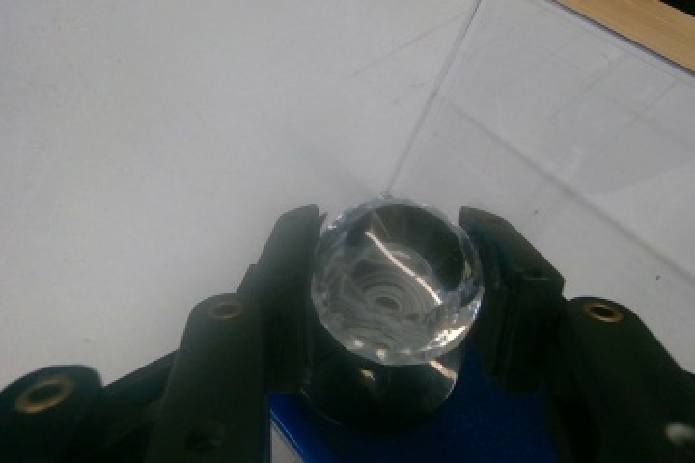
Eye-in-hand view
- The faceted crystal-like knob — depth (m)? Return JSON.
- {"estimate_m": 0.087}
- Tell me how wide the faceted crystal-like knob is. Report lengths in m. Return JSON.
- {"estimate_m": 0.035}
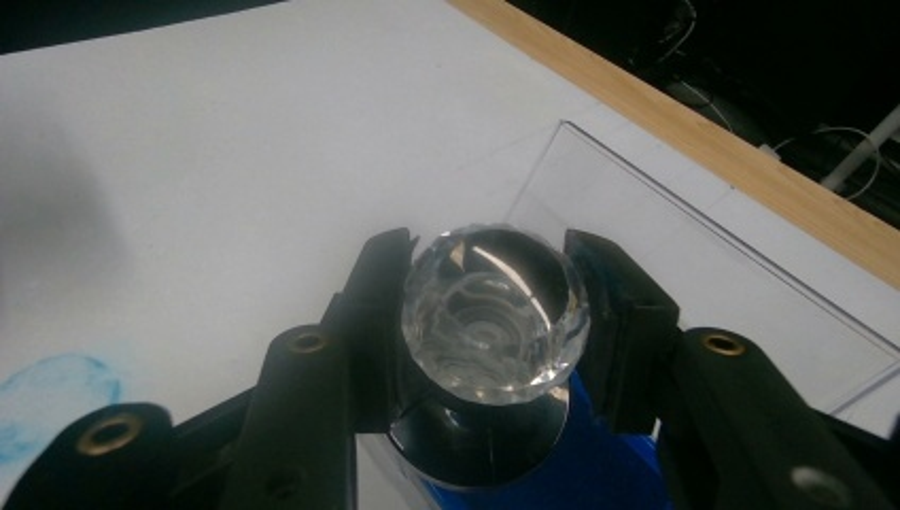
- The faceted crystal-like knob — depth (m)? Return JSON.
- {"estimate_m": 0.085}
